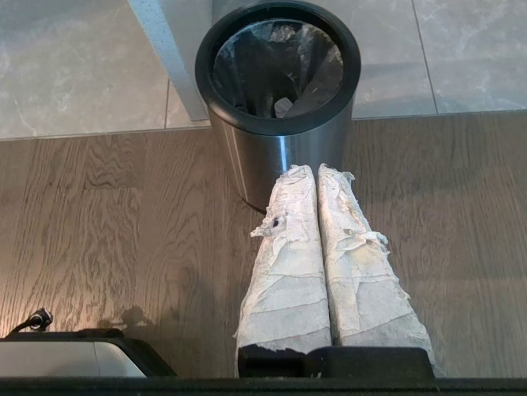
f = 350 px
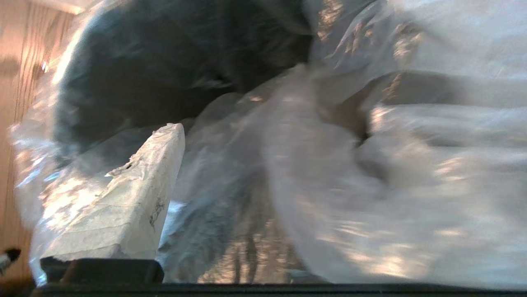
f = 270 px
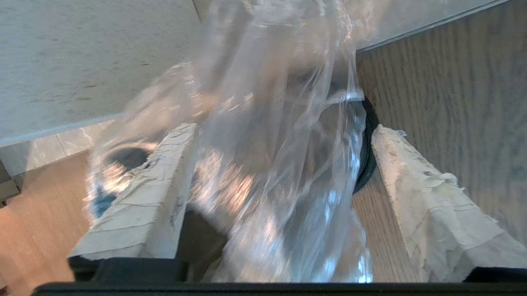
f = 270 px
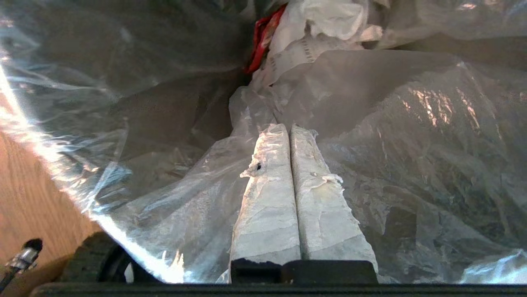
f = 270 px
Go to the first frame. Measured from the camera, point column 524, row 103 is 78.6 cm away.
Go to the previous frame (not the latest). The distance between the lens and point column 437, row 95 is 35.0 cm.
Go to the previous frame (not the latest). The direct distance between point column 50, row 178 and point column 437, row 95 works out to 116.7 cm.
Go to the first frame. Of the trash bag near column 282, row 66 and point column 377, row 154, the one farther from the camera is point column 377, row 154.
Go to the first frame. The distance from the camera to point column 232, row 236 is 71.8 cm.
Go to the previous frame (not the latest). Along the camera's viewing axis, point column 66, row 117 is 28.3 cm out.
